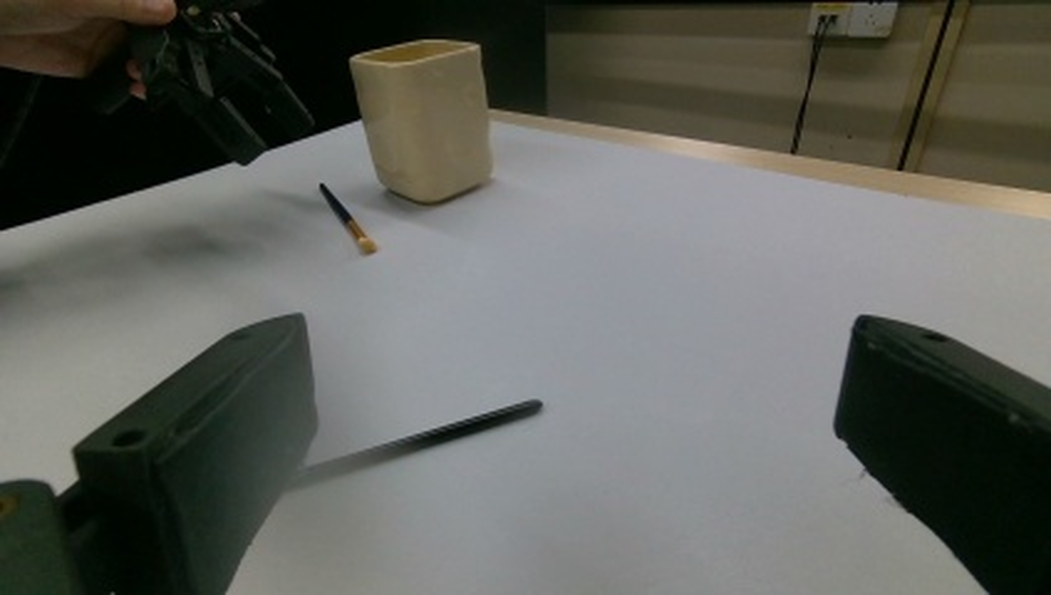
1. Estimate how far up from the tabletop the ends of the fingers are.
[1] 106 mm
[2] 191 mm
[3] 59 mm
1
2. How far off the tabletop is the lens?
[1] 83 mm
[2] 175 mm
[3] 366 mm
2
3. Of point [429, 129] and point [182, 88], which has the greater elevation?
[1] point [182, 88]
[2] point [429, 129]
1
